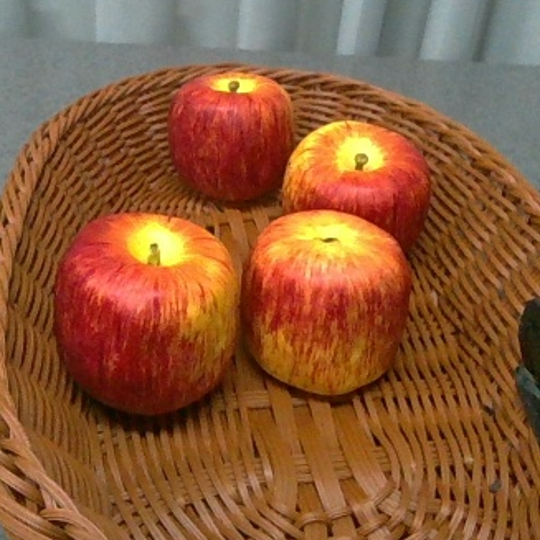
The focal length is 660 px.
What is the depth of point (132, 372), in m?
0.221
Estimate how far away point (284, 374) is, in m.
0.252
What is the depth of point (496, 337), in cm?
27.5
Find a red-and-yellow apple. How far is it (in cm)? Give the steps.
Position in the image: (230, 118)
Edges: (231, 73), (231, 200)
Apparent size = 200 - 73 = 127 px
Physical size ~ 7.0 cm
Depth = focal length * physical size / apparent size = 660 * 7.0 / 127 = 36.4 cm
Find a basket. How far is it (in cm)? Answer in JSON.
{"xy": [421, 464], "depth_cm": 23.5}
